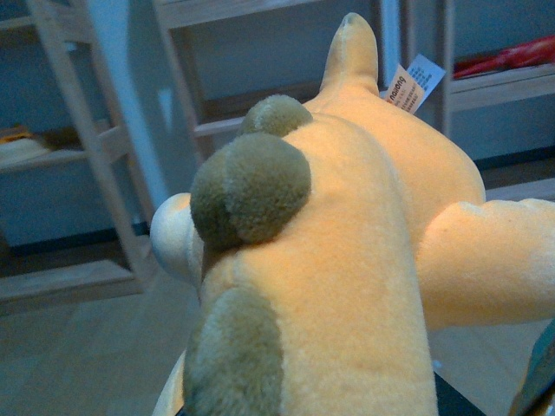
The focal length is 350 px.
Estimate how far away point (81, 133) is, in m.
0.88
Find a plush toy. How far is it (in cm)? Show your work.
Position in the image: (340, 207)
Endpoints: (205, 163), (434, 386)
Size in pixels = sqrt((434 - 205)**2 + (386 - 163)**2) = 320 px
Real size ~ 6.5 cm
Depth = focal length * real size / size in pixels = 350 * 6.5 / 320 = 7.1 cm
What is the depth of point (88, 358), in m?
0.84
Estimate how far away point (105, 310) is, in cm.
98.6
